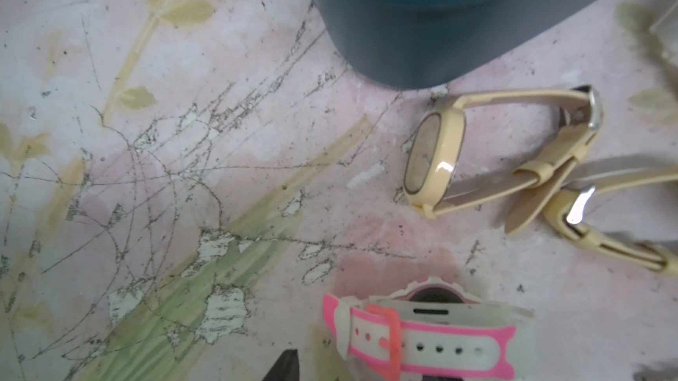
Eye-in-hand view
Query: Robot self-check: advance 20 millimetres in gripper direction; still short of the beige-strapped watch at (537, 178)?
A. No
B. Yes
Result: B. Yes
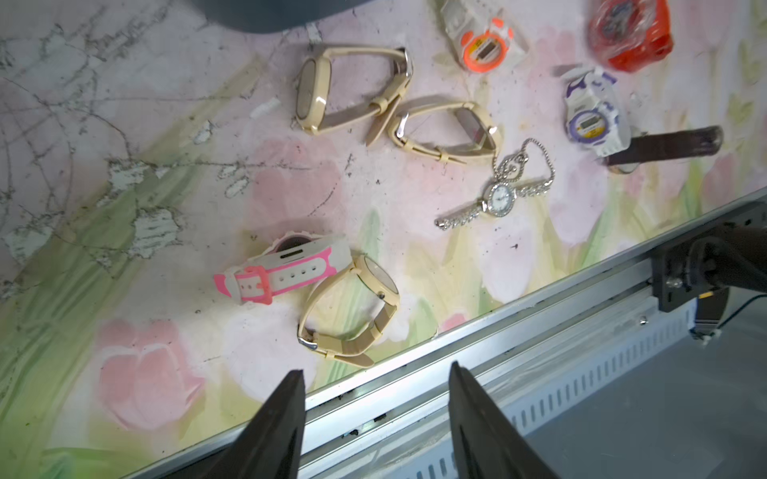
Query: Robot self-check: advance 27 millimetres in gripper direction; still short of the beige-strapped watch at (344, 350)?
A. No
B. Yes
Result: B. Yes
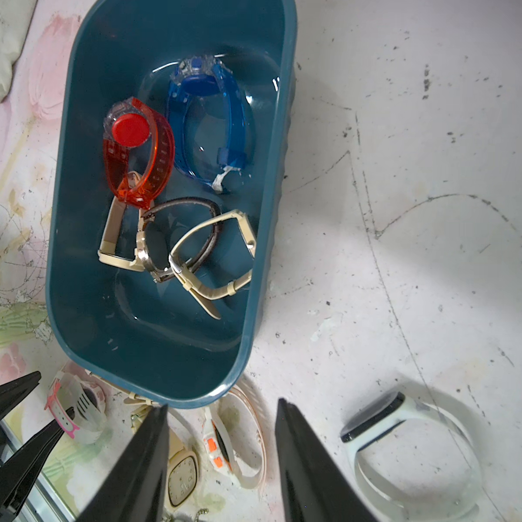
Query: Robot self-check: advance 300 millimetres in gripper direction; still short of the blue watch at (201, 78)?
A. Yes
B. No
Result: B. No
